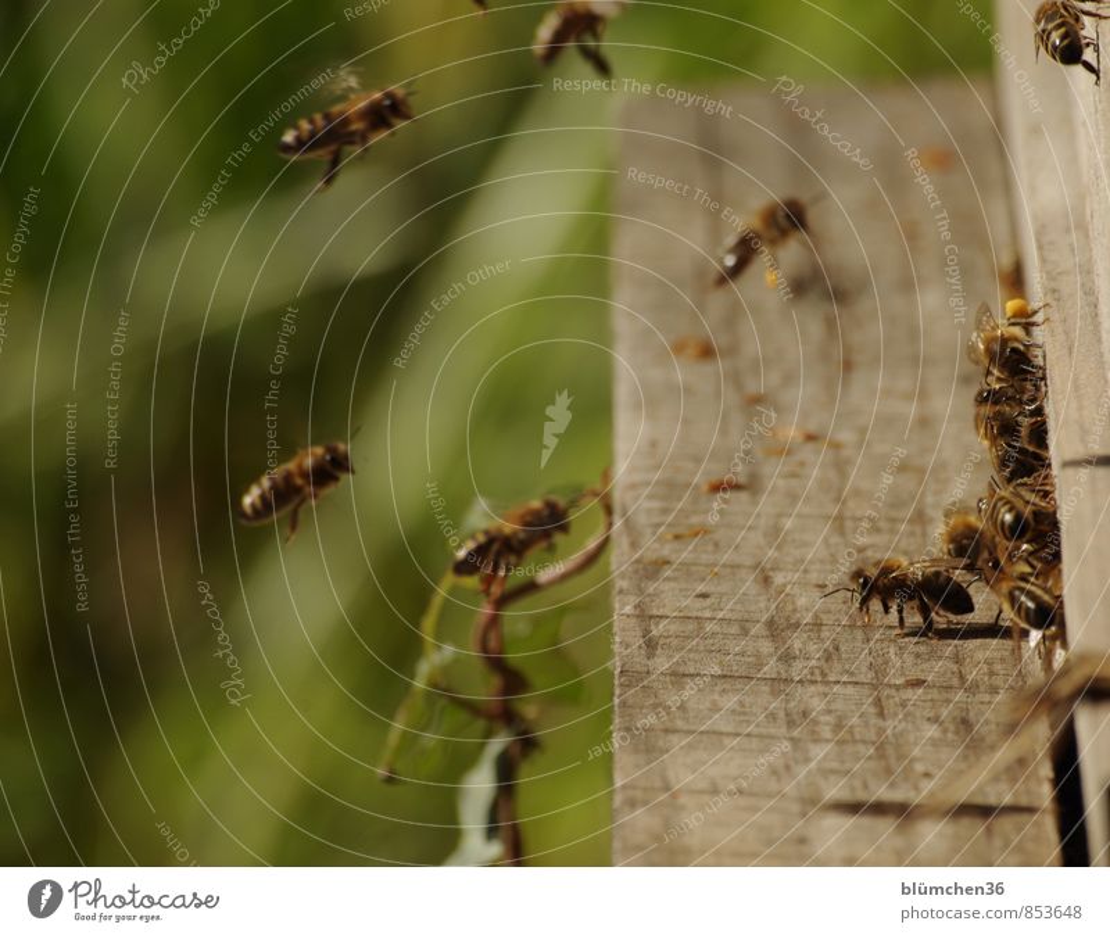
Q1. How far back from the lens is the wooden plank seen at column 813, row 509, in cm?
A1. 21.4 cm

Q2. Need depth of the surface at column 190, row 473 from the camera. Measure in cm.
A2. 31.6 cm

Q3. What distance separates the surface at column 97, row 355 from the camera, in cm?
A3. 30.1 cm

Q4. How far away does the surface at column 9, row 416 sit from the point where this was shot, in cm?
A4. 29.9 cm

Q5. Quick one: depth of the surface at column 942, row 118, in cm?
A5. 27.5 cm

